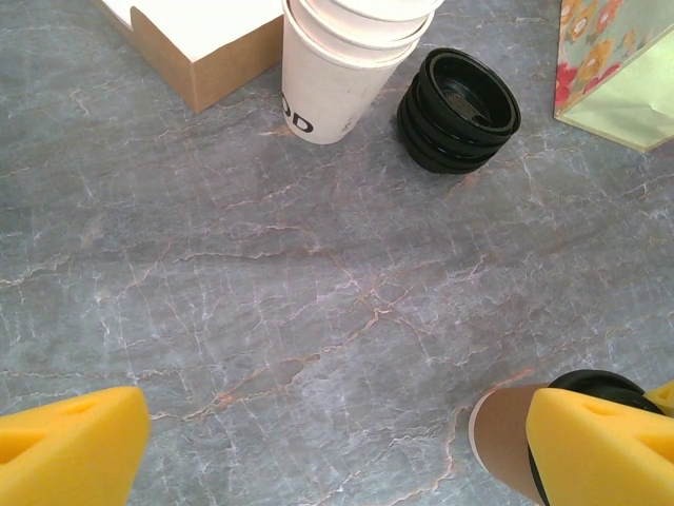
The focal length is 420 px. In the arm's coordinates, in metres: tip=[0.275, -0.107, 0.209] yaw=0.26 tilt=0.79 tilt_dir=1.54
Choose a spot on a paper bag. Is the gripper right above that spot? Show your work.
Paper bag: at (616, 42)
Where the gripper would land: (260, 390)
Offset right in the picture: about 0.286 m
Offset up in the picture: about 0.280 m
Picture right, in the arm's axes = (cos(yaw), sin(yaw)) = (cos(0.26), sin(0.26)) = (0.966, 0.257)
Picture up, in the arm's axes = (-sin(yaw), cos(yaw)) = (-0.257, 0.966)
Move = offset right * picture right + offset up * picture up = 0.286 * (0.966, 0.257) + 0.280 * (-0.257, 0.966) = (0.204, 0.344) m
Target = tip + move = (0.275, -0.107) + (0.204, 0.344) = (0.479, 0.237) m
Distance to move = sqrt(0.204^2 + 0.344^2) = 0.400 m
Lined up (within 0.02 m)? 0.400 >= 0.02, so no
